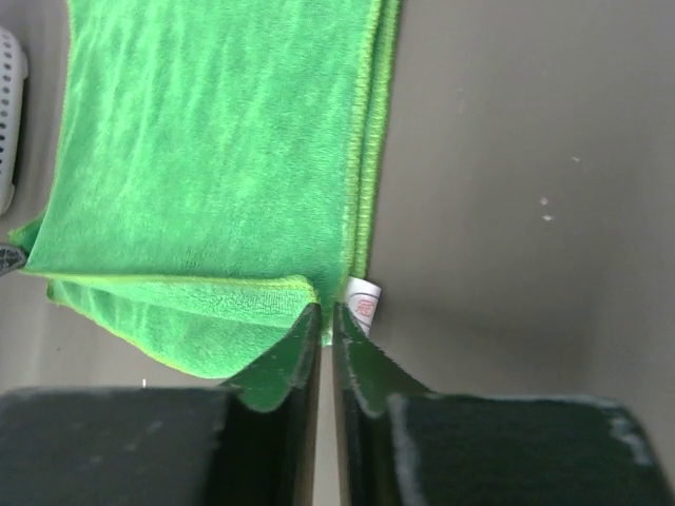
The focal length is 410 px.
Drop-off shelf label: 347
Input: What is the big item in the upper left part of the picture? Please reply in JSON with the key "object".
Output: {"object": "green towel"}
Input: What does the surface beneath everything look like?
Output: A plain, smooth grey-brown surface
Input: At what distance from the camera does the surface at (394, 89) appear (centimeters)? No need to be exact.
Output: 16
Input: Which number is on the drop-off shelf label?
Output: 347
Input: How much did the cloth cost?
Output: Can't tell from the photo
